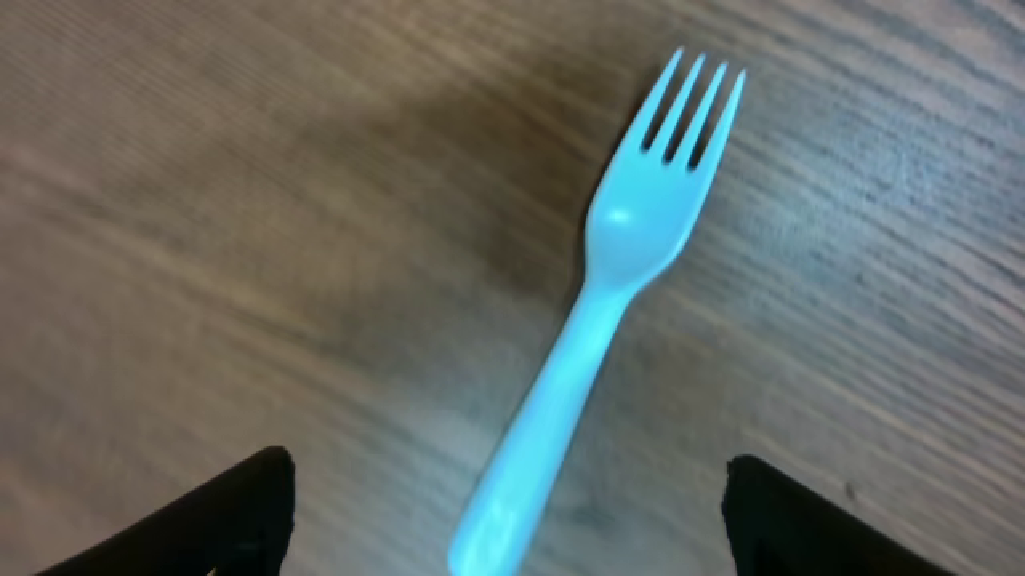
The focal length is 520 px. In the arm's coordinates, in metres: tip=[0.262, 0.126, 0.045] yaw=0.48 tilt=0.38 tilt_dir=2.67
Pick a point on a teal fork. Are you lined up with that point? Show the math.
Teal fork: at (617, 272)
Where the gripper would land: (549, 389)
Error right in the picture: about 0.016 m
Error up in the picture: about 0.033 m
Picture right, in the arm's axes = (cos(yaw), sin(yaw)) = (cos(0.48), sin(0.48)) = (0.887, 0.462)
Picture up, in the arm's axes = (-sin(yaw), cos(yaw)) = (-0.462, 0.887)
Move = error right * picture right + error up * picture up = 0.016 * (0.887, 0.462) + 0.033 * (-0.462, 0.887) = (-0.001, 0.037) m
Target = tip + move = (0.262, 0.126) + (-0.001, 0.037) = (0.261, 0.163) m
Distance to move = sqrt((-0.001)^2 + 0.037^2) = 0.037 m
Lined up (within 0.02 m)? 0.037 >= 0.02, so no
